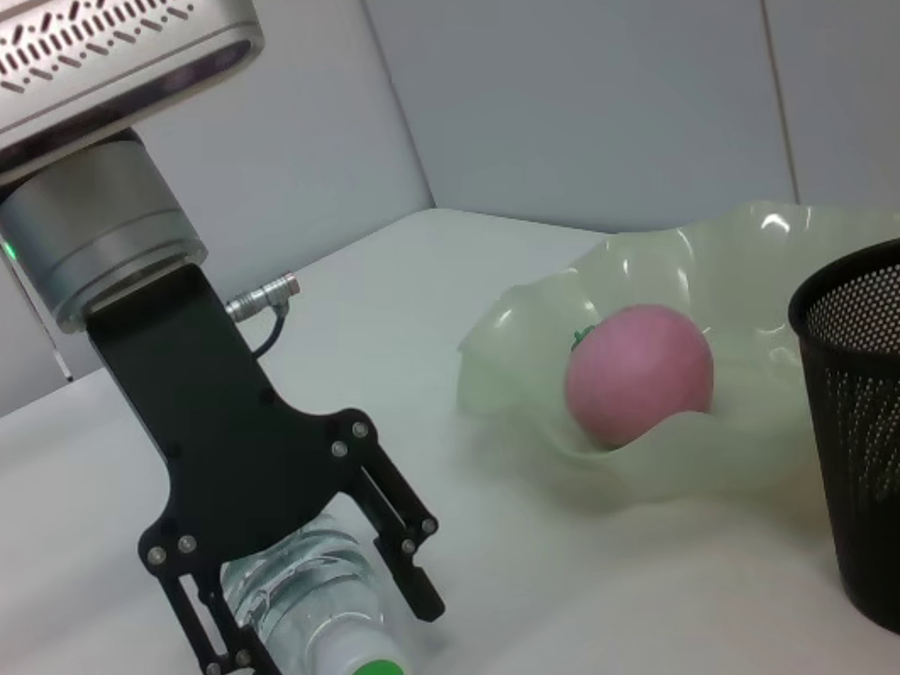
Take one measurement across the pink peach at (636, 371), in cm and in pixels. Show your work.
Actual span ≈ 6.8 cm
Opposite edges: (565, 403), (708, 341)
Span in pixels = √((708 − 565)² + (403 − 341)²) = 156 px
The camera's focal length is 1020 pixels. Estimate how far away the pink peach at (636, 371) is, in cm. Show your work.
Distance from the camera = focal length × actual span ÷ span in pixels = 1020 × 6.8 ÷ 156 = 44.5 cm
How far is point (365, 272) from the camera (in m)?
0.831
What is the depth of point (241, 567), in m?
0.384
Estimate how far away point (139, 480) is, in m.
0.614
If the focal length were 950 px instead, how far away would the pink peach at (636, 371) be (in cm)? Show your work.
Distance from the camera = focal length × actual span ÷ span in pixels = 950 × 6.8 ÷ 156 = 41.4 cm
